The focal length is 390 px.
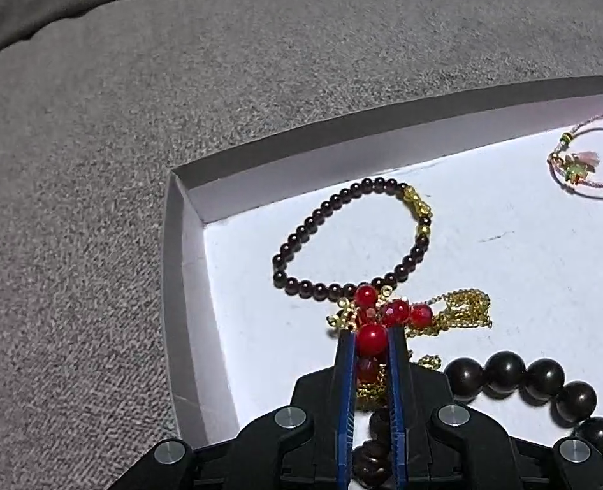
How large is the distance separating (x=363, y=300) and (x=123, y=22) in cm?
43.3

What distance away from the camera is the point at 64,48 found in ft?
1.187

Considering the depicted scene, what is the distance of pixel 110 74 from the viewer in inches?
11.51

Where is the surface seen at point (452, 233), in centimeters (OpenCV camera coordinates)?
(6.4, -0.5, 15.8)

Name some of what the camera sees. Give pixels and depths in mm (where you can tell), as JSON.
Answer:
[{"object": "small dark-bead bracelet", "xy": [355, 238]}, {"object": "white shallow tray", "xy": [186, 232], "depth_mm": 154}]

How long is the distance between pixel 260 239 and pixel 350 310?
0.053 metres

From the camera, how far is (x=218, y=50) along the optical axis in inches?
11.29

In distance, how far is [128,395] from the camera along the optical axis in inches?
5.38

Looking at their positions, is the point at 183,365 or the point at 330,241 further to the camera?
the point at 330,241

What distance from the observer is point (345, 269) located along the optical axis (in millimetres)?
156

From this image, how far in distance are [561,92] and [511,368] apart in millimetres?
157

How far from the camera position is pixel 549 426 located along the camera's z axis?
0.344 feet

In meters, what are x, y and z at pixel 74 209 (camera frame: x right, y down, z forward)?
(-0.132, -0.019, 0.199)

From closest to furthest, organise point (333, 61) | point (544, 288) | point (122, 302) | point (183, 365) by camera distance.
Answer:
point (183, 365)
point (544, 288)
point (122, 302)
point (333, 61)

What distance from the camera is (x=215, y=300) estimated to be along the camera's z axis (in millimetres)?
156

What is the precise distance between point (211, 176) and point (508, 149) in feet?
0.488

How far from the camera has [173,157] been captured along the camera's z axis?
212 millimetres

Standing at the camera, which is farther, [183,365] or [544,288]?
[544,288]
